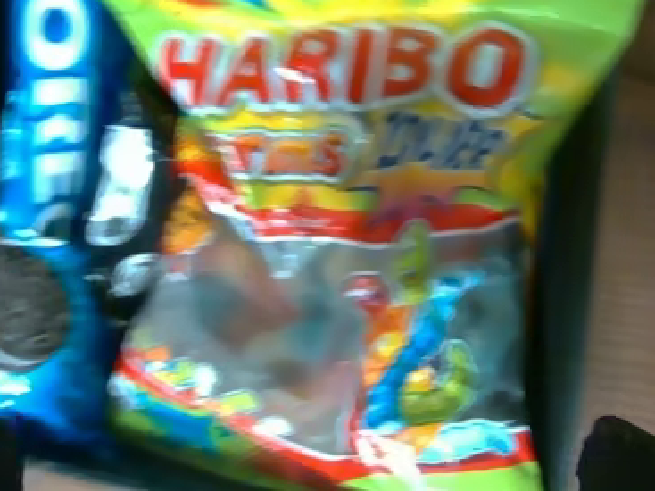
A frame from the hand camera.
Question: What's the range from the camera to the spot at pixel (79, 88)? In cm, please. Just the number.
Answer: 18.1

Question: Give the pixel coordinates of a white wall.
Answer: not in this picture

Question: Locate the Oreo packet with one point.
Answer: (45, 202)

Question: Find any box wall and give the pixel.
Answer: (584, 291)

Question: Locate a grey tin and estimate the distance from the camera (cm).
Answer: not in frame

